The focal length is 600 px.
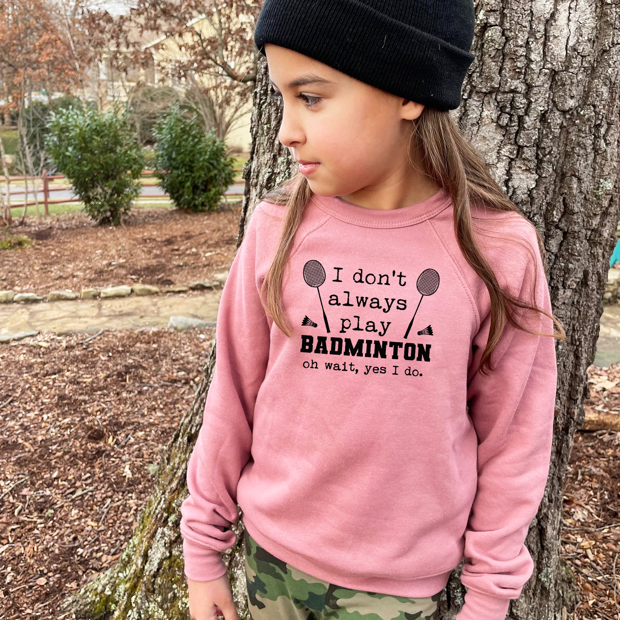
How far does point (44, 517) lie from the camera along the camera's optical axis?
2660 millimetres

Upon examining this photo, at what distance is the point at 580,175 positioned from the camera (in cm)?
156

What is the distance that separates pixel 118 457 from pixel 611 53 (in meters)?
2.73

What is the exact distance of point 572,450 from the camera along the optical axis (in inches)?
124

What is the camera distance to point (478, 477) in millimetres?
1368

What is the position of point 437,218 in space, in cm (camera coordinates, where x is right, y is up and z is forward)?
(27, 19, 127)

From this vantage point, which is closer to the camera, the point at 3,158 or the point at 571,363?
the point at 571,363

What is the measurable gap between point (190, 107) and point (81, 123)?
943cm

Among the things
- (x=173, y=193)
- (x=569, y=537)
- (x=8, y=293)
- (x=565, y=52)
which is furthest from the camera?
(x=173, y=193)

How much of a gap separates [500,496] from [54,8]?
46.6 feet

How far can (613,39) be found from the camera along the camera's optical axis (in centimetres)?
148

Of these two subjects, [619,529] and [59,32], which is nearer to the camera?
[619,529]

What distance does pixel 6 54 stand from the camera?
35.2ft

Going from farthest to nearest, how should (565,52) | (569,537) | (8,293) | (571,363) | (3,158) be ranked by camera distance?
1. (3,158)
2. (8,293)
3. (569,537)
4. (571,363)
5. (565,52)

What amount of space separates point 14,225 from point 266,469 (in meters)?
10.2

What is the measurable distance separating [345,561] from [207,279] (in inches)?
227

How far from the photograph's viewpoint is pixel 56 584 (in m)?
2.34

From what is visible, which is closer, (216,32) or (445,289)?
(445,289)

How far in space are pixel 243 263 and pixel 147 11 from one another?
32.7 ft

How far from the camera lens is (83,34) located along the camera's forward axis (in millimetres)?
12766

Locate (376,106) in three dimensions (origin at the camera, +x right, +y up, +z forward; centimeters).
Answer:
(13, 39, 115)

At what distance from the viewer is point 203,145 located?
35.4 feet

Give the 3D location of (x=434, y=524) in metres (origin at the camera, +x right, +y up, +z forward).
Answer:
(0.27, -0.46, 1.29)
